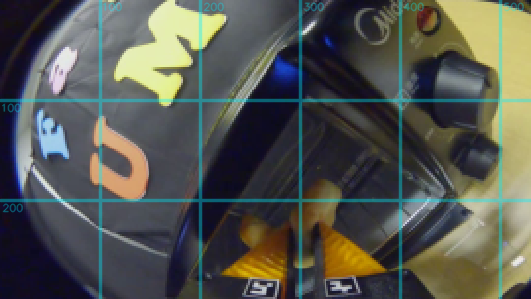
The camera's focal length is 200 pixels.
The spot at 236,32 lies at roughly 47 cm from the camera.
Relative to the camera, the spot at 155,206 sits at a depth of 61 cm.
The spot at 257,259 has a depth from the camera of 9 cm.
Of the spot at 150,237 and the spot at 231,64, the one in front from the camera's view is the spot at 231,64.
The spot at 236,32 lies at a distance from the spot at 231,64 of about 12 cm.
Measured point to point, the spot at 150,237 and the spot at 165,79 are 66 cm apart.
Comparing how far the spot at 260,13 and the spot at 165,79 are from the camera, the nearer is the spot at 260,13.
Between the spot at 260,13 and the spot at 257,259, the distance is 64 cm.
